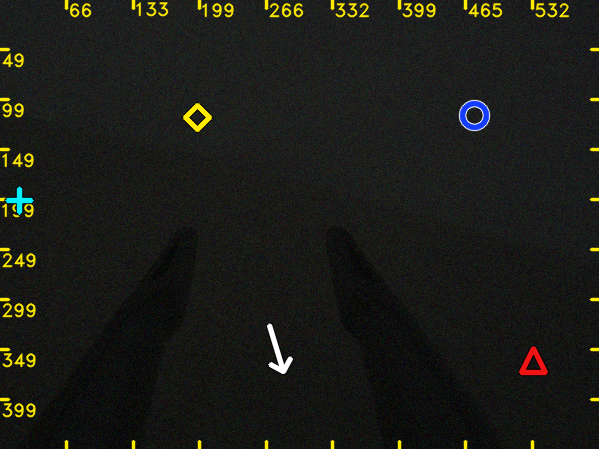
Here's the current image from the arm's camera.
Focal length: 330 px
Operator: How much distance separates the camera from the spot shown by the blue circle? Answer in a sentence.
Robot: The image puts the spot shown by the blue circle at a depth of 415 millimeters.
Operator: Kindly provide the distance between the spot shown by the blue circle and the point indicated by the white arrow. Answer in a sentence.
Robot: The distance of the spot shown by the blue circle from the point indicated by the white arrow is about 403 millimeters.
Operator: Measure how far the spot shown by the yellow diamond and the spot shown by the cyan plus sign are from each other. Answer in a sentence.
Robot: The direct distance between the spot shown by the yellow diamond and the spot shown by the cyan plus sign works out to 376 millimeters.
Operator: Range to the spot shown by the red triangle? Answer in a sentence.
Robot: In camera coordinates, the spot shown by the red triangle has a depth of 159 millimeters.
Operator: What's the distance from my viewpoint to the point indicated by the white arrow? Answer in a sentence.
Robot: The image puts the point indicated by the white arrow at a depth of 133 millimeters.
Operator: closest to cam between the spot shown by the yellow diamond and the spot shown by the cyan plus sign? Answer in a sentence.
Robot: Depth-wise, of the spot shown by the yellow diamond and the spot shown by the cyan plus sign, the nearer is the spot shown by the cyan plus sign.
